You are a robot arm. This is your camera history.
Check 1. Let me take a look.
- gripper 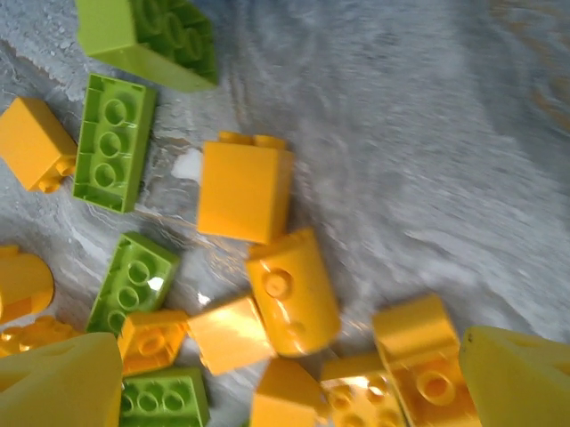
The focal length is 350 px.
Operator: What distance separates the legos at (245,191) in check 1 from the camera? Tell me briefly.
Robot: Estimated at 14.0 cm.
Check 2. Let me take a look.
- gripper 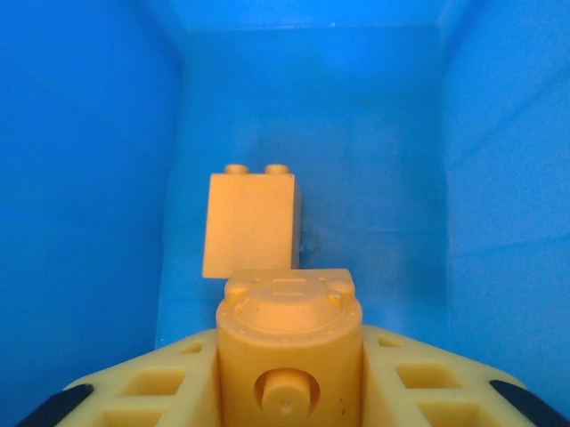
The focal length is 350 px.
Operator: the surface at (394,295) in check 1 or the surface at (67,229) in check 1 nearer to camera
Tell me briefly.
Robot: The surface at (394,295) in check 1, by the look of it.
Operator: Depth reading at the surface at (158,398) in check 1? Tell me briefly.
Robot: I'd say 18.9 cm.
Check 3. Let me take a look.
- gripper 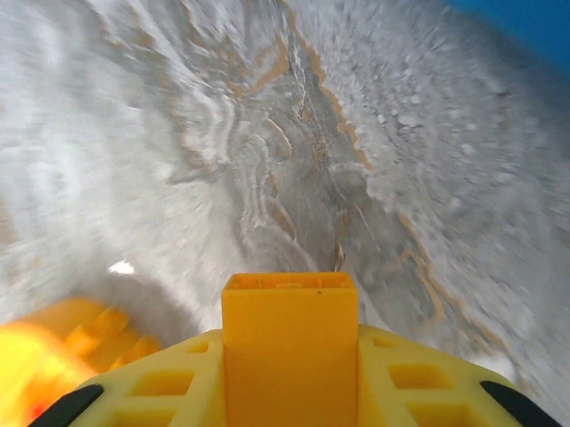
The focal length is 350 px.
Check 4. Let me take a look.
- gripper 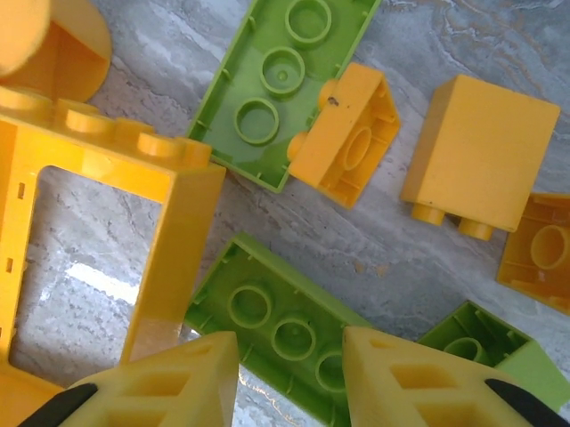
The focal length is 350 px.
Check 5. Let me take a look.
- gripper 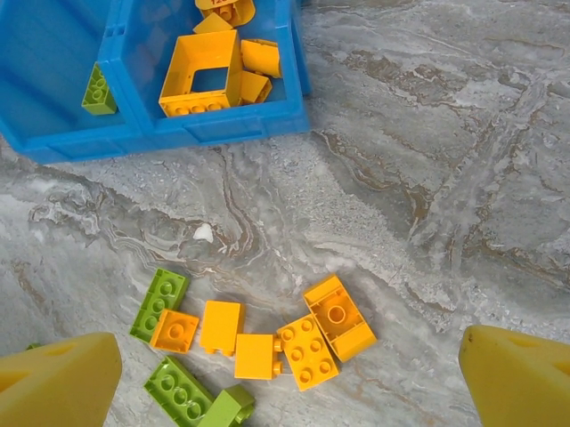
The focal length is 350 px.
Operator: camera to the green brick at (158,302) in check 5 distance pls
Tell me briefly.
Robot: Depth: 31.6 cm.
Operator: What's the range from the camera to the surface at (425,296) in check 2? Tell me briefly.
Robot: The surface at (425,296) in check 2 sits about 14.3 cm away.
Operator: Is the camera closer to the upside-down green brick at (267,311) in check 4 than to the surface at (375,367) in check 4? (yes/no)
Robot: no
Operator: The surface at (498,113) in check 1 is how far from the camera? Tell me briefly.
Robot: Somewhere near 14.4 cm.
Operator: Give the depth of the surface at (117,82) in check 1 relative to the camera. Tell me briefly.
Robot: It's 16.8 cm away.
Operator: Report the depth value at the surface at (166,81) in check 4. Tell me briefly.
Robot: It's about 11.1 cm away.
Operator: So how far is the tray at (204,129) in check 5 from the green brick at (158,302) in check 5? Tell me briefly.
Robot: Somewhere around 16.4 cm.
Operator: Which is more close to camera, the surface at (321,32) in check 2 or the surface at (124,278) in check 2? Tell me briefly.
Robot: The surface at (124,278) in check 2.
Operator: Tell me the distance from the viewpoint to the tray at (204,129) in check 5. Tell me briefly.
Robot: That's 32.0 cm.
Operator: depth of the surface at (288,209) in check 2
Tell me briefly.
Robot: 12.3 cm from the camera.
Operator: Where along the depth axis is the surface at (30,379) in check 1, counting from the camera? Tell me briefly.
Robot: Looks like 6.7 cm.
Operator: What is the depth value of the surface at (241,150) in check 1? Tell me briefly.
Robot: 13.9 cm.
